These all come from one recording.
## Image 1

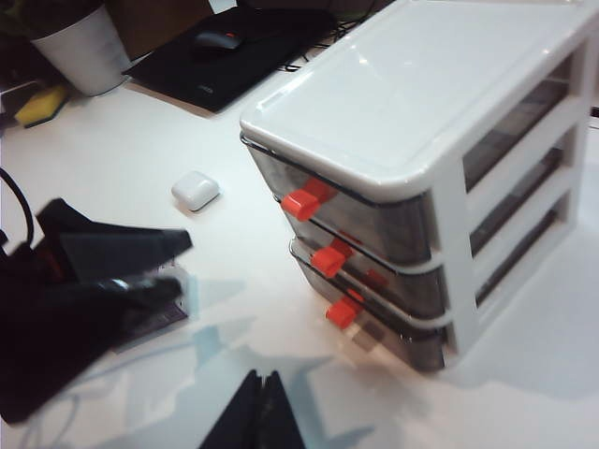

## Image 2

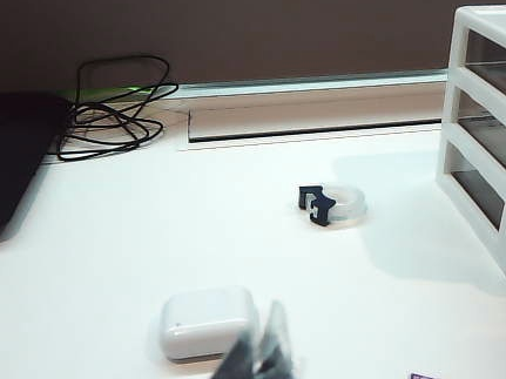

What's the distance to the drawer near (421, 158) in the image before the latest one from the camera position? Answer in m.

That's 0.178 metres.

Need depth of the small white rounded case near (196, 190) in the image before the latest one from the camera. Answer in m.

I'd estimate 0.473 metres.

